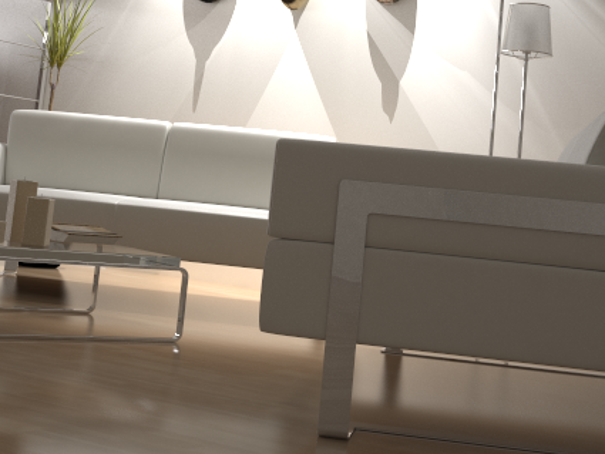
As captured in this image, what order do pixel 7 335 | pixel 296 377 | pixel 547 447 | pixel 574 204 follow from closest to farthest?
pixel 574 204, pixel 547 447, pixel 296 377, pixel 7 335

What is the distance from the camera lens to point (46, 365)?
314 cm

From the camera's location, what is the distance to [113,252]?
373cm

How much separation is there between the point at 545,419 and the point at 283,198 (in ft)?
3.09

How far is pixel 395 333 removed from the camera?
252 cm

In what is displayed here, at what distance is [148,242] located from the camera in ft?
15.6

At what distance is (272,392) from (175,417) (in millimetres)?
491

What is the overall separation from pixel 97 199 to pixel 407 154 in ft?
8.22

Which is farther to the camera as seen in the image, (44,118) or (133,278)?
(133,278)

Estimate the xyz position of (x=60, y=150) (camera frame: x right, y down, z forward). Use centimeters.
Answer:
(-106, -34, 546)

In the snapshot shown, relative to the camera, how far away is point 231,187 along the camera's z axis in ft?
17.5

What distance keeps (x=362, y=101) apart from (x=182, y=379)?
3071mm

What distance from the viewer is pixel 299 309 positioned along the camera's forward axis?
255 cm

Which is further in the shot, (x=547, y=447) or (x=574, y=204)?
(x=547, y=447)

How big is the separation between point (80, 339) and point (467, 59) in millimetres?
2678

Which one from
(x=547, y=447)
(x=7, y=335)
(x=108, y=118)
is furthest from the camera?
(x=108, y=118)

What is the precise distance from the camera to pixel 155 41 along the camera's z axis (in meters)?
6.70

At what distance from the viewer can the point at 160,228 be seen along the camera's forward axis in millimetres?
4755

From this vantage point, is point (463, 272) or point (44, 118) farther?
point (44, 118)

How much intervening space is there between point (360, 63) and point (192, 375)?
3.06 m

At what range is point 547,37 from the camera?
4.84m

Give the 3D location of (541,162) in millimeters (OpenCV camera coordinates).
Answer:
(475, -128, 2491)

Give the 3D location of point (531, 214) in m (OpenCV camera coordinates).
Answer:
(0.45, -0.03, 2.48)
